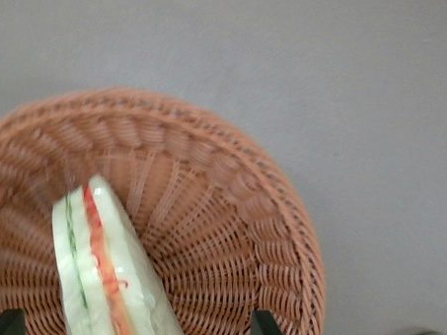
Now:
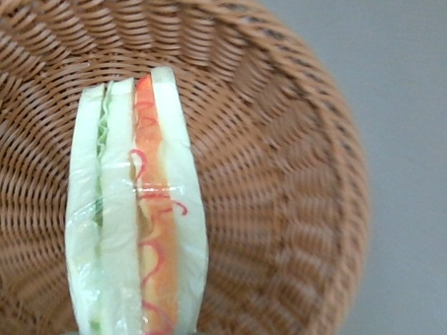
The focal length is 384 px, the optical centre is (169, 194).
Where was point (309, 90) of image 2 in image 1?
[222, 143]
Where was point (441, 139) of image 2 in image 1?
[353, 129]
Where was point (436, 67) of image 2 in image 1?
[324, 76]
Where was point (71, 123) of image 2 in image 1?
[50, 230]
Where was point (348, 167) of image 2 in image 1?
[277, 190]
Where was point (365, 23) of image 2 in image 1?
[254, 63]
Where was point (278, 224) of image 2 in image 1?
[248, 247]
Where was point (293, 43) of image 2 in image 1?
[196, 113]
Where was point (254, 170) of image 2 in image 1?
[211, 212]
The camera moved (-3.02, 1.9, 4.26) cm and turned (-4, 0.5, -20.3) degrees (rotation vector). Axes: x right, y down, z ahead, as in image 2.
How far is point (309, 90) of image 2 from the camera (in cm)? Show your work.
In image 1: (222, 143)
Lens distortion: small
With the camera's turn undone = (222, 143) rotated by (4, -0.5, 20.3) degrees = (238, 137)
Parallax in x = 238 - 309 = -71 px
Pixels from centre = 238 - 169 = 69 px
Depth = (focal length * move right - pixels from centre * move ahead) / parallax = (384 * (-3.02) - 69 * 4.26) / (-71) = (-1159.68 - 293.94) / (-71) = -1453.62 / (-71) = 20.5 cm
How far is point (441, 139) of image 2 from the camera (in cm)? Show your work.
In image 1: (353, 129)
Lens distortion: small
With the camera's turn undone = (353, 129) rotated by (4, -0.5, 20.3) degrees = (366, 170)
Parallax in x = 366 - 441 = -75 px
Pixels from centre = 366 - 169 = 197 px
Depth = (focal length * move right - pixels from centre * move ahead) / parallax = (384 * (-3.02) - 197 * 4.26) / (-75) = (-1159.68 - 839.22) / (-75) = -1998.9 / (-75) = 26.7 cm
